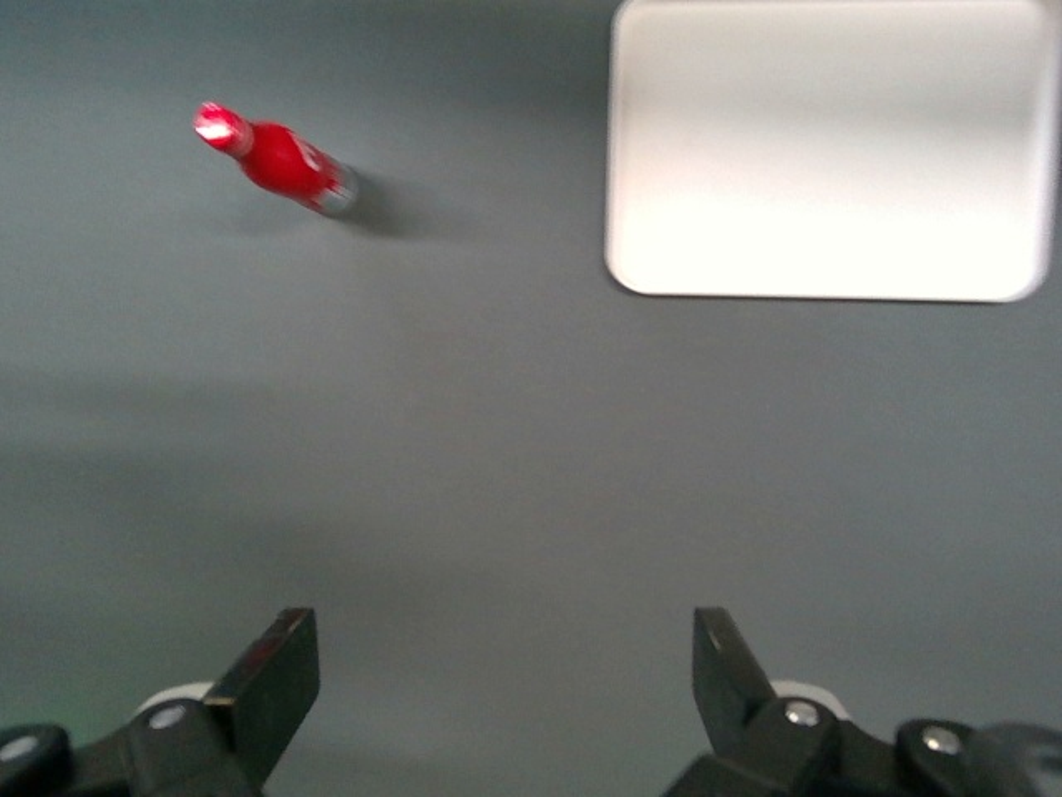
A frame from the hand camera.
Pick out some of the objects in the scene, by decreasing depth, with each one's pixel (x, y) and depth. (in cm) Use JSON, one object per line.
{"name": "white tray", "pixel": [898, 150], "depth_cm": 56.1}
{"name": "red bottle", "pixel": [272, 156], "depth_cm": 46.8}

